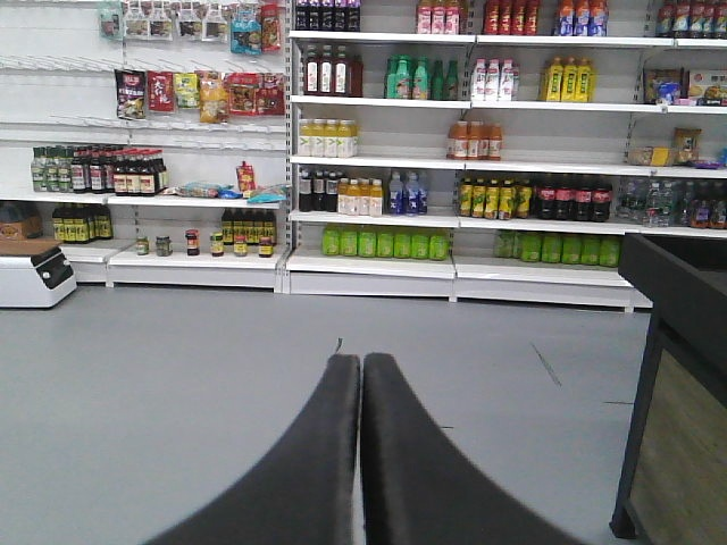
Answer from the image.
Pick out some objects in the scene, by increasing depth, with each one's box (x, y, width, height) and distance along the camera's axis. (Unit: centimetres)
yellow bottle: [560, 57, 18, 45]; 268.1 cm
yellow bottle: [575, 58, 16, 44]; 268.5 cm
yellow bottle: [545, 57, 18, 44]; 268.7 cm
green bottle: [412, 57, 17, 43]; 272.8 cm
orange bottle: [487, 124, 16, 37]; 286.8 cm
green bottle: [429, 60, 15, 41]; 289.6 cm
green bottle: [444, 60, 15, 41]; 291.5 cm
white store shelf: [290, 208, 169, 20]; 292.6 cm
small glass jar: [156, 236, 16, 21]; 296.7 cm
green jar: [580, 235, 21, 31]; 298.2 cm
green jar: [561, 234, 22, 31]; 299.2 cm
green jar: [541, 233, 22, 30]; 299.8 cm
green jar: [520, 232, 22, 30]; 300.4 cm
small glass jar: [259, 236, 15, 22]; 301.0 cm
snack bag: [115, 69, 30, 51]; 301.2 cm
snack bag: [198, 70, 31, 54]; 301.5 cm
snack bag: [147, 70, 28, 42]; 302.2 cm
snack bag: [174, 73, 26, 36]; 302.6 cm
small glass jar: [136, 236, 14, 19]; 302.8 cm

